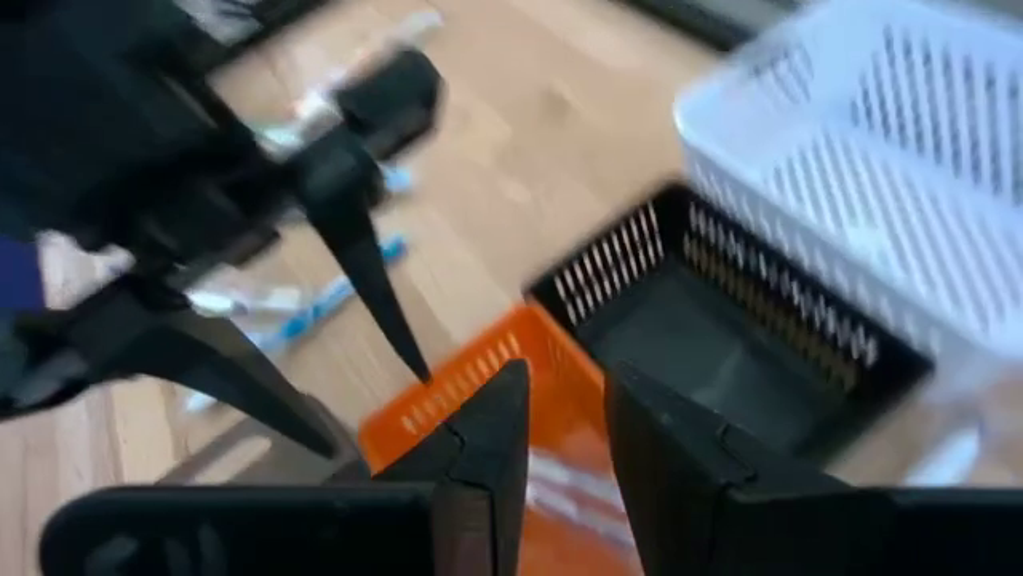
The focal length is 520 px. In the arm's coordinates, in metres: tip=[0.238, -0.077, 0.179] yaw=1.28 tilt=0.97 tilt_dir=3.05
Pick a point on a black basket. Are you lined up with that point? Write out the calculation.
Black basket: pixel (676, 296)
Spot straight below the gripper: (638, 521)
Error right in the picture ≈ 0.039 m
Error up in the picture ≈ 0.123 m
Picture right, in the arm's axes = (cos(yaw), sin(yaw)) = (cos(1.28), sin(1.28)) = (0.287, 0.958)
Picture up, in the arm's axes = (-sin(yaw), cos(yaw)) = (-0.958, 0.287)
Move = error right × picture right + error up × picture up = 0.039 × (0.287, 0.958) + 0.123 × (-0.958, 0.287) = (-0.107, 0.073) m
Goal = tip + move = (0.238, -0.077) + (-0.107, 0.073) = (0.131, -0.004) m
Length of the move = √((-0.107)² + 0.073²) = 0.130 m
Lined up (within 0.02 m)? 0.130 ≥ 0.02, so no
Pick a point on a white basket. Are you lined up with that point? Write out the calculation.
White basket: pixel (851, 128)
Spot straight below the gripper: (638, 521)
Error right in the picture ≈ 0.167 m
Error up in the picture ≈ 0.226 m
Picture right, in the arm's axes = (cos(yaw), sin(yaw)) = (cos(1.28), sin(1.28)) = (0.287, 0.958)
Picture up, in the arm's axes = (-sin(yaw), cos(yaw)) = (-0.958, 0.287)
Move = error right × picture right + error up × picture up = 0.167 × (0.287, 0.958) + 0.226 × (-0.958, 0.287) = (-0.169, 0.225) m
Goal = tip + move = (0.238, -0.077) + (-0.169, 0.225) = (0.069, 0.148) m
Length of the move = √((-0.169)² + 0.225²) = 0.281 m
Lined up (within 0.02 m)? 0.281 ≥ 0.02, so no
